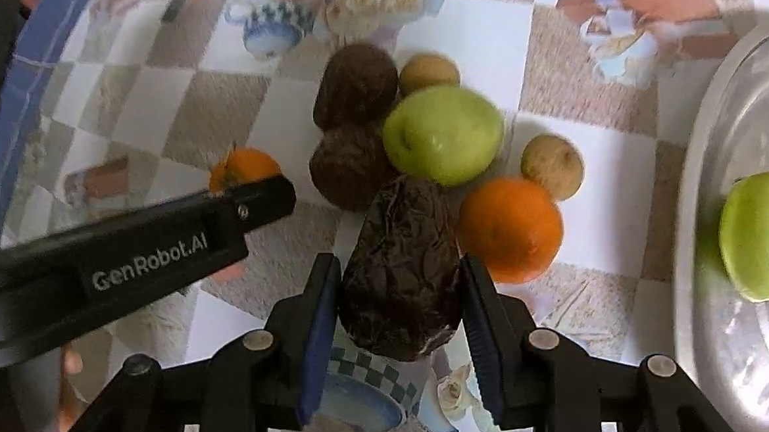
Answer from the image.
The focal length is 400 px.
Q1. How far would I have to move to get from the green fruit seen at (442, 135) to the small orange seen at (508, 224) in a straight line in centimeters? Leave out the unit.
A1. 3.7

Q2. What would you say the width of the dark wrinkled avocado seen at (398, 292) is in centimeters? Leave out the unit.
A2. 3.0

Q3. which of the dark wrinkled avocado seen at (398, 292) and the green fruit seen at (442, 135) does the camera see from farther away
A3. green fruit

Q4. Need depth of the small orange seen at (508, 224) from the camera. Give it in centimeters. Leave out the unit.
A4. 13.0

